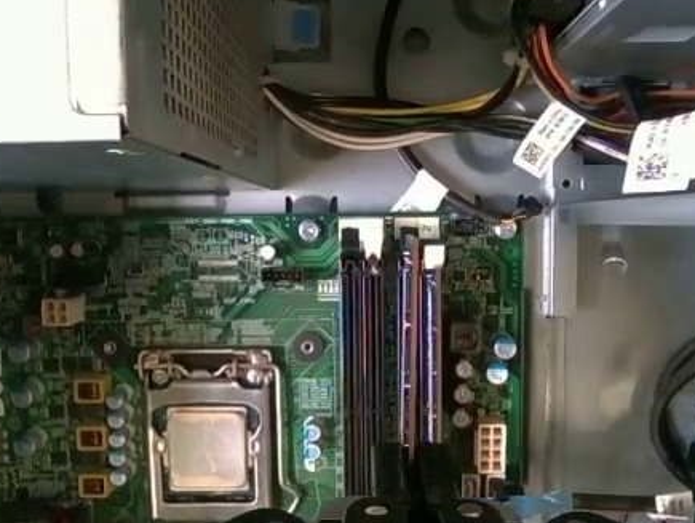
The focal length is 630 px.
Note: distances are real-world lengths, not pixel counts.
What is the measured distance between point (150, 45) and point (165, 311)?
0.151 metres

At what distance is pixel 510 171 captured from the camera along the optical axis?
24.2 centimetres

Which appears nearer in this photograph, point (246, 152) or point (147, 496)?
point (246, 152)

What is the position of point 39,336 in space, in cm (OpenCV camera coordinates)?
(-11.7, 2.9, 24.1)

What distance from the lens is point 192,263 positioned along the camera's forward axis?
237 millimetres

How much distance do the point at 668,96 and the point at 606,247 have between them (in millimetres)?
60

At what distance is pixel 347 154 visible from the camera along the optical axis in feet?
0.794

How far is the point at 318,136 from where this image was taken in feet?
0.729

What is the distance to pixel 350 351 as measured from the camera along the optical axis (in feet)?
0.765

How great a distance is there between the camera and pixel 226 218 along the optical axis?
236mm

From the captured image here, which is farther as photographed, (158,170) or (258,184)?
(258,184)

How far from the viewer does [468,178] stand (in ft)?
0.795

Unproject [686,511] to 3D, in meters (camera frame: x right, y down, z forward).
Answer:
(0.122, 0.090, 0.221)

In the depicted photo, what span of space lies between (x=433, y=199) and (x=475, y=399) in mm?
75

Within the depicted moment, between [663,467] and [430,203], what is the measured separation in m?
0.146

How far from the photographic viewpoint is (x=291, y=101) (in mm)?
219

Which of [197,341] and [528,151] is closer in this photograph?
[528,151]

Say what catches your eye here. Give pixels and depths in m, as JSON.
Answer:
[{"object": "silver square chip", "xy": [203, 451], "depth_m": 0.236}]
